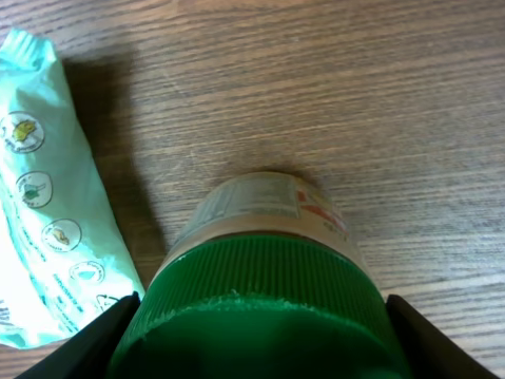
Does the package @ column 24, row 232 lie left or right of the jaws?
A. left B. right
A
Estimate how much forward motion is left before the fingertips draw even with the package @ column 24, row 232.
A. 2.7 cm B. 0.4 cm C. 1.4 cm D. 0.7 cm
A
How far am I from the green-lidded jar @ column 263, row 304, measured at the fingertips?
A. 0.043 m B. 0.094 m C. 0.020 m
A
